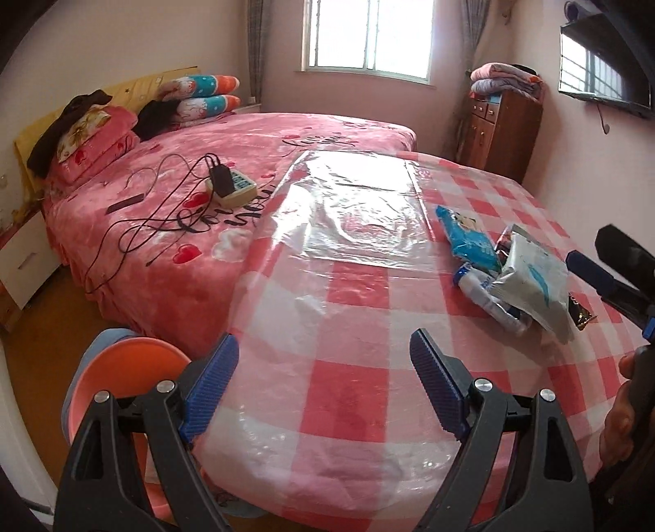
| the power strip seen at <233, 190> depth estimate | 54 cm |
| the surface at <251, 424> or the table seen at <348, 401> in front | the surface at <251, 424> |
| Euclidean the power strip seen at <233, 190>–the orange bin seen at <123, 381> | 46 cm |
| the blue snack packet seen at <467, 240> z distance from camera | 25 cm |
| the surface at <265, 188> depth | 61 cm |
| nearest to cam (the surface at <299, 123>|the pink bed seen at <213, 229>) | the pink bed seen at <213, 229> |
